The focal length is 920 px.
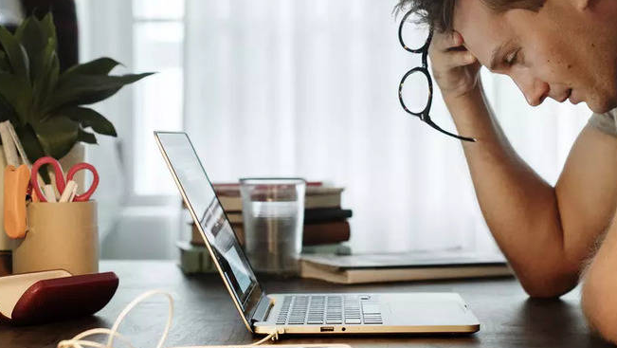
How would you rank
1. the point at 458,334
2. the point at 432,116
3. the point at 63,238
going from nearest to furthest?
the point at 458,334 < the point at 63,238 < the point at 432,116

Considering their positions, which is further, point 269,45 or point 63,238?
point 269,45

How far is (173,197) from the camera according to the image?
320 cm

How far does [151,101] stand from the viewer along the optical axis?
3198 mm

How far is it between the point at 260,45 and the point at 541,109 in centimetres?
99

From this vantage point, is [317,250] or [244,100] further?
[244,100]

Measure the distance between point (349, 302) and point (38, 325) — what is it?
1.28 feet

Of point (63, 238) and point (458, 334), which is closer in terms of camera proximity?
point (458, 334)

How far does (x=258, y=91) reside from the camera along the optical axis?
3150 mm

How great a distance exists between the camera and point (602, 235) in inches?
57.7

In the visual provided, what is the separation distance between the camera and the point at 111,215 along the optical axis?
10.1ft

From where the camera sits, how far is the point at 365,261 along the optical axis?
1.55m

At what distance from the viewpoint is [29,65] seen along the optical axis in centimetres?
134

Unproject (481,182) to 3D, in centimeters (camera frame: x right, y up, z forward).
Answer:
(29, -1, 155)

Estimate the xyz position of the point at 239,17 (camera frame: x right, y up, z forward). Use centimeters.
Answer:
(-24, 54, 315)

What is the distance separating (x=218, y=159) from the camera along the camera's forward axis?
3.14 meters

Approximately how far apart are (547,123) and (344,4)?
81 centimetres

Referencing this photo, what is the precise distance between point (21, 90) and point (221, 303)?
0.42 m

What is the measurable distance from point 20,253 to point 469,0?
2.43ft

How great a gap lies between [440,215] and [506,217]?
169cm

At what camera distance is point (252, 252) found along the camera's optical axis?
1.60 m

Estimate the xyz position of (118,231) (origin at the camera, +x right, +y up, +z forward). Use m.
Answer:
(-0.66, -0.20, 3.22)

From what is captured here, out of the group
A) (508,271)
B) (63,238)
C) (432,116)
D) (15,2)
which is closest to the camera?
(63,238)
